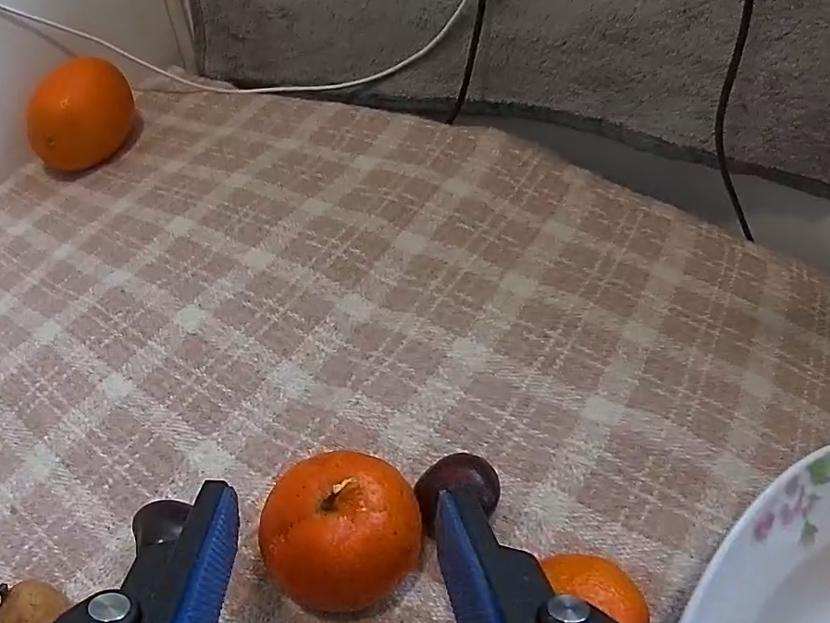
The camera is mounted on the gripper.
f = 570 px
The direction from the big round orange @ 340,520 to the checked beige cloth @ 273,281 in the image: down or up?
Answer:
Up
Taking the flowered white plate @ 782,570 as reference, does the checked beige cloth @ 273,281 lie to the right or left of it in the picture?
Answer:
Left
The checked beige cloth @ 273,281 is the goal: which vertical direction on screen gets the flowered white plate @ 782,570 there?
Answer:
Up
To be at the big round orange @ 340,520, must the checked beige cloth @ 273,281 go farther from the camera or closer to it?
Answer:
Closer
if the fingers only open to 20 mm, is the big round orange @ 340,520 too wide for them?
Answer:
Yes
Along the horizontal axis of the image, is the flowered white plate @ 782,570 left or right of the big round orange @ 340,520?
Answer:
Right
